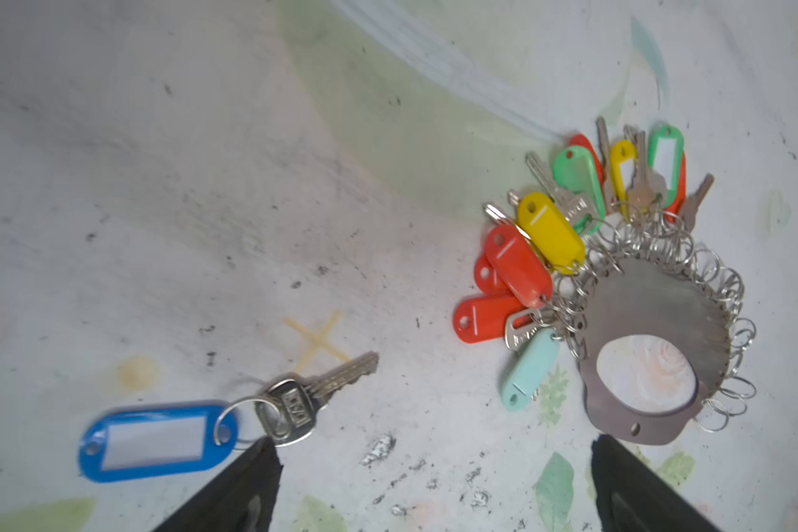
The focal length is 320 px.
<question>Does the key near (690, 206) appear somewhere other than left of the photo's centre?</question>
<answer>yes</answer>
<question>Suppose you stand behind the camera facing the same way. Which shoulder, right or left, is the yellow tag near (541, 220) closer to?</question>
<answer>right</answer>
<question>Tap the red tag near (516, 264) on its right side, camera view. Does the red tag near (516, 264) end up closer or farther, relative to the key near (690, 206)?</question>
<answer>farther</answer>
